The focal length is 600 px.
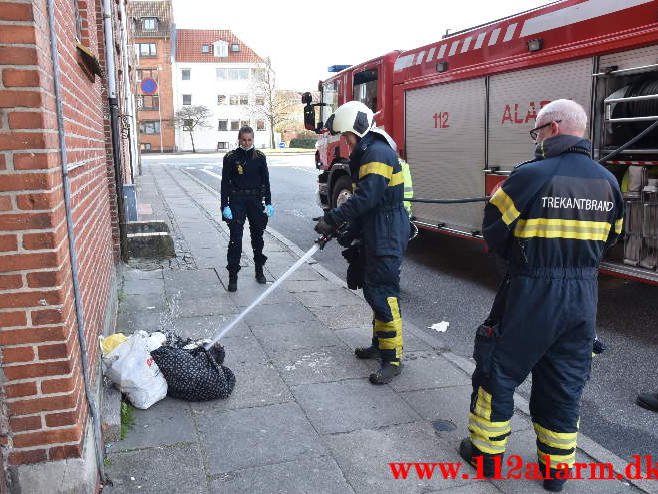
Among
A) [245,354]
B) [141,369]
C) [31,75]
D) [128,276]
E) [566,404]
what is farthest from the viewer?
[128,276]

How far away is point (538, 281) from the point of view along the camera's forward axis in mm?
2917

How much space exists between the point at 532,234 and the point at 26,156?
2.26 m

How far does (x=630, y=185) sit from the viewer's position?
550 cm

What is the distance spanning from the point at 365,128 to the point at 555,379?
2200 millimetres

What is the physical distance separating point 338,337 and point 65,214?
9.77 feet

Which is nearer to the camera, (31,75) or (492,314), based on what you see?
(31,75)

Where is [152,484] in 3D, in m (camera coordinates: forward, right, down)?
(2.97, -0.87, 1.18)

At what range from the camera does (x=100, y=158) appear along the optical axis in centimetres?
560

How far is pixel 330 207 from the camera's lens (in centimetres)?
1093

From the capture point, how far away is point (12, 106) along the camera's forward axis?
2317 mm

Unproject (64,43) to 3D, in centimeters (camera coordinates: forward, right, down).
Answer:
(317, -141, -108)

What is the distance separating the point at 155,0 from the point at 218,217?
53524 mm

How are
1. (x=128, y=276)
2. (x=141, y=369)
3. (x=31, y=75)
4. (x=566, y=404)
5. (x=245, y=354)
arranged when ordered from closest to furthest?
(x=31, y=75) < (x=566, y=404) < (x=141, y=369) < (x=245, y=354) < (x=128, y=276)

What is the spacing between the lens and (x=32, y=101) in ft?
7.68

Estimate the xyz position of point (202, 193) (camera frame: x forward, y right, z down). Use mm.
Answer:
(17486, -3682, -1548)

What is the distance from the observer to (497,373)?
304 cm

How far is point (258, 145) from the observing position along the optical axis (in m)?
61.7

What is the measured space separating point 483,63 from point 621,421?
15.5ft

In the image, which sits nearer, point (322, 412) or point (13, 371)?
point (13, 371)

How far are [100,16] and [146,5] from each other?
186 ft

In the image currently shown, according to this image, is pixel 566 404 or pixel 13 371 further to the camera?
pixel 566 404

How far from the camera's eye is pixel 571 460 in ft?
10.1
